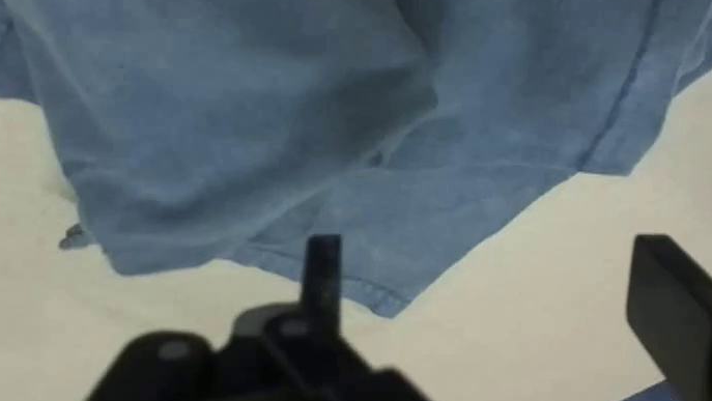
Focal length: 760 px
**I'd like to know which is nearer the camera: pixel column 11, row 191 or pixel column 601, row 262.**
Pixel column 11, row 191

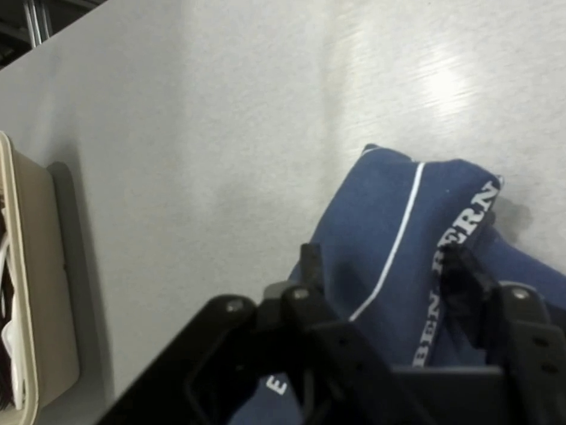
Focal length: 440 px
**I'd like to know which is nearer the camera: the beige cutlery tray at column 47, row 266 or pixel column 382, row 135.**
Pixel column 382, row 135

